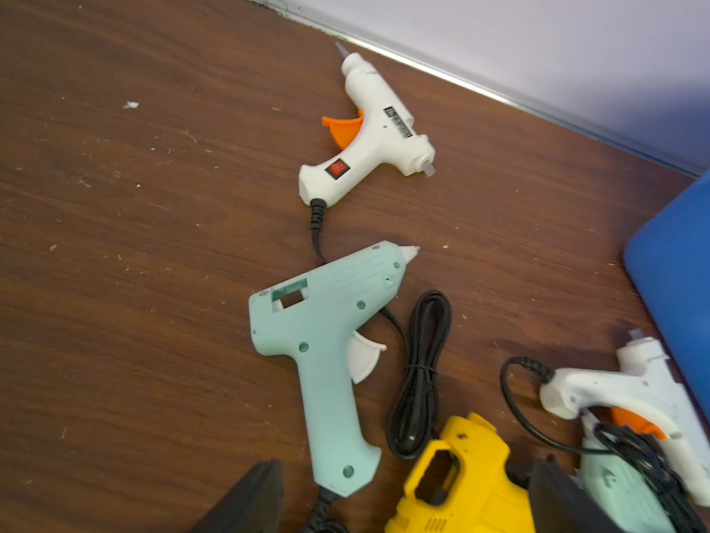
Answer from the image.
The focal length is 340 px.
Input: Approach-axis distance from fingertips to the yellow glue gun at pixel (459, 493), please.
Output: 4.2cm.
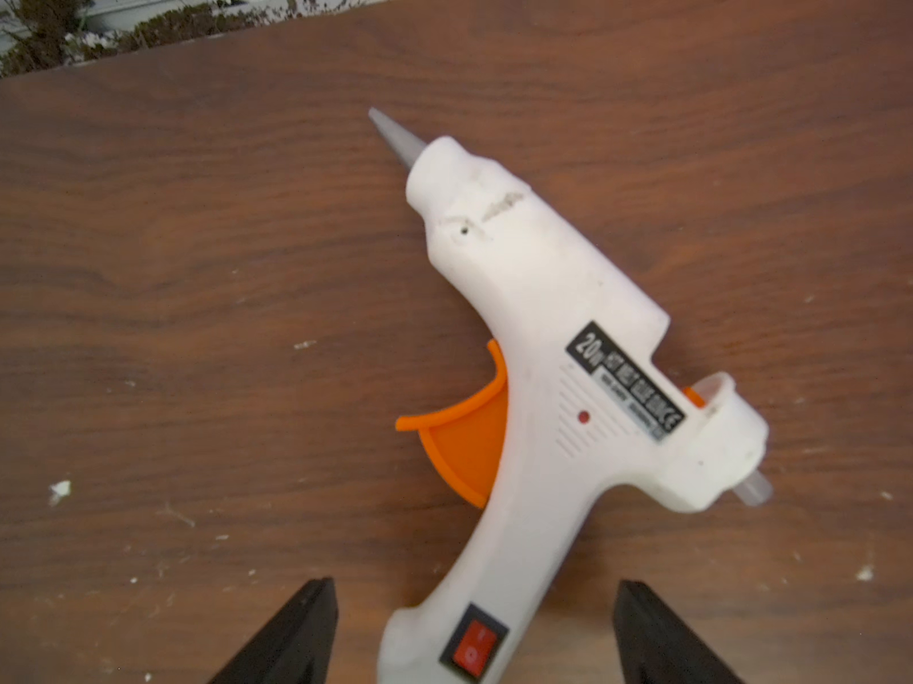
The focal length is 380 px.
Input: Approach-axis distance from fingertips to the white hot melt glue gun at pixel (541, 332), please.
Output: 2.0cm.
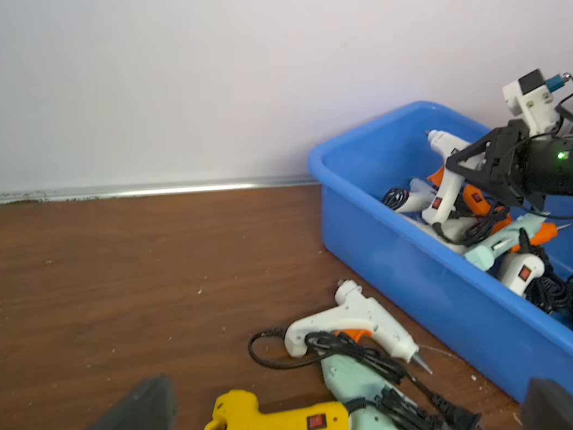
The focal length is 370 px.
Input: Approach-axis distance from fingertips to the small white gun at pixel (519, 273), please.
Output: 24.0cm.
